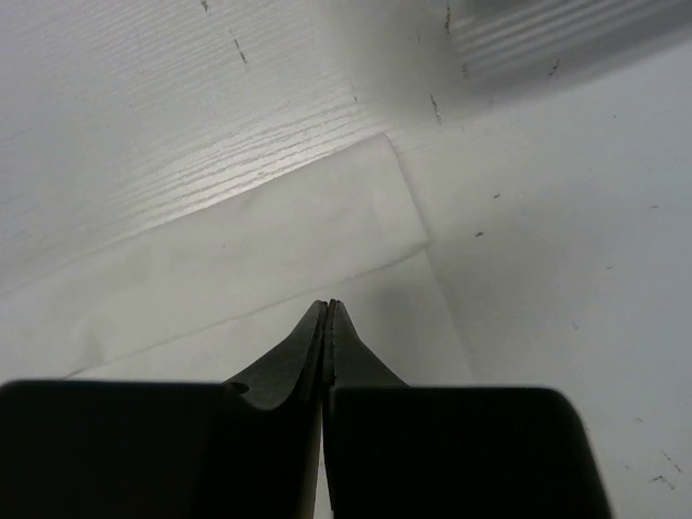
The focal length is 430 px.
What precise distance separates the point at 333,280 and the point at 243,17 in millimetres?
142

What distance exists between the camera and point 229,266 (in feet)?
0.737

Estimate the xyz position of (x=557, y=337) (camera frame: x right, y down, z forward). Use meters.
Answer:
(0.115, 0.039, 0.230)

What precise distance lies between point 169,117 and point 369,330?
0.153 meters

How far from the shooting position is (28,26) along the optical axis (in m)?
0.212

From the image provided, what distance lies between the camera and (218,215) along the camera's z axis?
22.2cm

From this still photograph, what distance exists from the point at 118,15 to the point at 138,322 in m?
0.158

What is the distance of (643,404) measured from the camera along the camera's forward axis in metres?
0.234

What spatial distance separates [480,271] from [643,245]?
0.090 metres

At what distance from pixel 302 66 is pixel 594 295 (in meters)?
0.197

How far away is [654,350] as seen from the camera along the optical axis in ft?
0.757

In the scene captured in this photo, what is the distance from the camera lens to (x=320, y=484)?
0.066m

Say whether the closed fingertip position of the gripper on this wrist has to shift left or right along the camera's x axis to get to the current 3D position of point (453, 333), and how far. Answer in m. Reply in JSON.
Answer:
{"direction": "right", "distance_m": 0.064}

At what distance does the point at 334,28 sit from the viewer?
214 millimetres

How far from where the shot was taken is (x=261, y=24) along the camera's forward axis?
213 millimetres

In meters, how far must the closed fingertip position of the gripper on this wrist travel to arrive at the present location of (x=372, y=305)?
0.081

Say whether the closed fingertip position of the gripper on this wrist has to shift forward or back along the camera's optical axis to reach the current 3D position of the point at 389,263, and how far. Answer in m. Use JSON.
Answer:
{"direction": "forward", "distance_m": 0.076}

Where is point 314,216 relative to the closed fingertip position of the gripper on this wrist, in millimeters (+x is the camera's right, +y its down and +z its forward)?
(-11, -42, 73)

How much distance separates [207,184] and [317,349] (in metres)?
0.150

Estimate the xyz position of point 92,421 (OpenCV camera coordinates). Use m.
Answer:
(-0.019, 0.012, 0.032)

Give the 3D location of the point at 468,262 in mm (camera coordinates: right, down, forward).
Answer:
(65, -2, 226)

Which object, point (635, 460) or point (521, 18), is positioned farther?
point (635, 460)

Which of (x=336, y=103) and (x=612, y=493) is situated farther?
(x=612, y=493)

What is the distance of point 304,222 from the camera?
223mm
